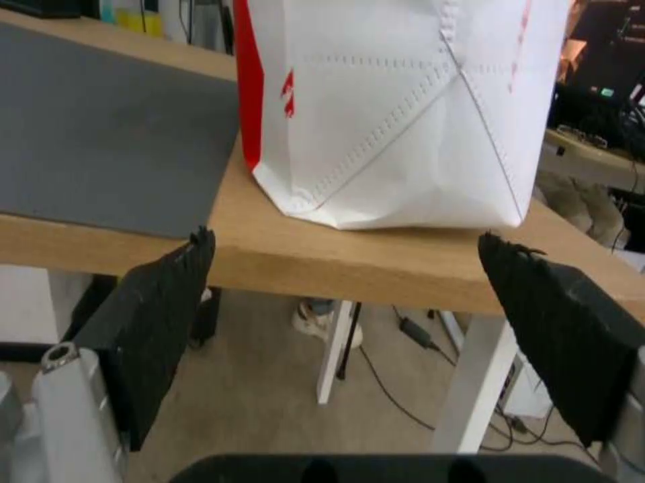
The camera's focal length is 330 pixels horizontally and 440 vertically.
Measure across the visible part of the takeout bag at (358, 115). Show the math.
Real size ≈ 21.6 cm
Edge pixels: (240, 115), (547, 115)
Apparent size = 547 - 240 = 307 px
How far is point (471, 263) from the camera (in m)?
0.220
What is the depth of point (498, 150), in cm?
21.9
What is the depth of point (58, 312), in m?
1.003
